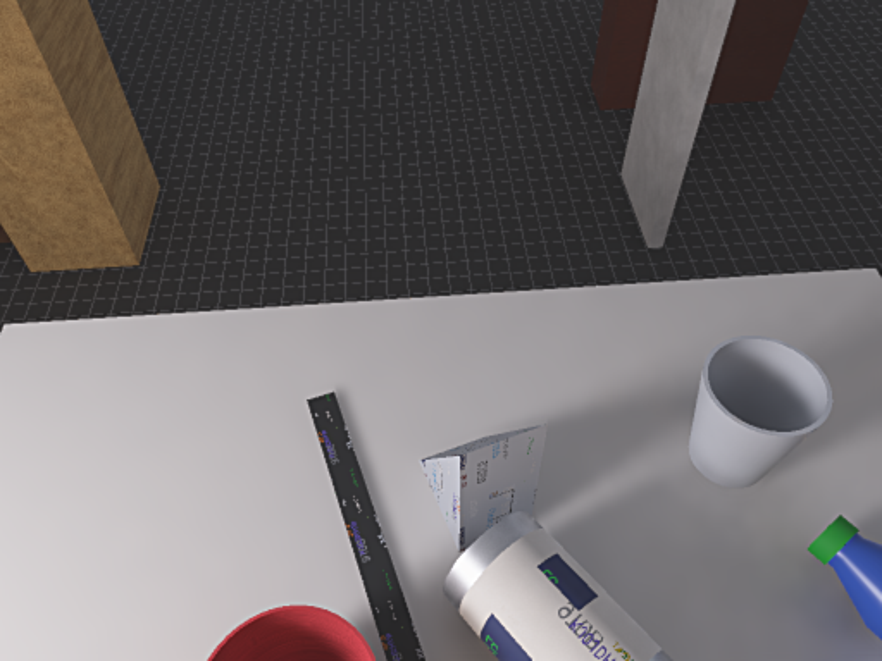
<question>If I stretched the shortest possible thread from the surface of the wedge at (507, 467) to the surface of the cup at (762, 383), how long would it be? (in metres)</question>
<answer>0.12</answer>
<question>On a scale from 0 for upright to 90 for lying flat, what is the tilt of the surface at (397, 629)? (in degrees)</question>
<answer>90</answer>
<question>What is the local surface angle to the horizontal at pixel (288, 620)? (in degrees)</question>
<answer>88</answer>
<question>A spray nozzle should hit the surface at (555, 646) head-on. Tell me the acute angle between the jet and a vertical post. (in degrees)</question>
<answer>27</answer>
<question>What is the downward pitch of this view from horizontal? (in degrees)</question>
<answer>50</answer>
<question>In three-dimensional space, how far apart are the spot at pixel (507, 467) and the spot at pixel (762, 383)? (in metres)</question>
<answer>0.21</answer>
